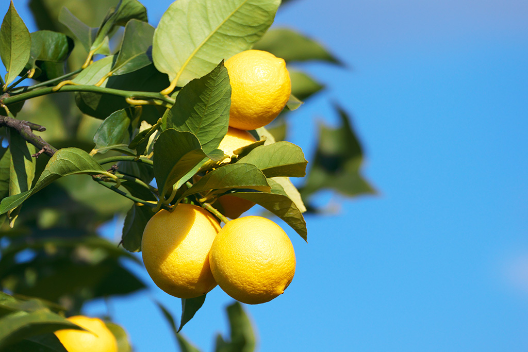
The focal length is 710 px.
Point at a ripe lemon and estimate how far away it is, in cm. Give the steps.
Location: (180, 250)
Opposite edges: (180, 204), (181, 297)
Size in the image = √((181 − 180)² + (297 − 204)²) = 93 px
Real size ≈ 7.0 cm
Distance = focal length × real size ÷ size in the image = 710 × 7.0 ÷ 93 = 53.4 cm
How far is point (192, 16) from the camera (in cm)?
58.2
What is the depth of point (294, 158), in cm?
52.0
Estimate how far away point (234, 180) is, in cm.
50.9
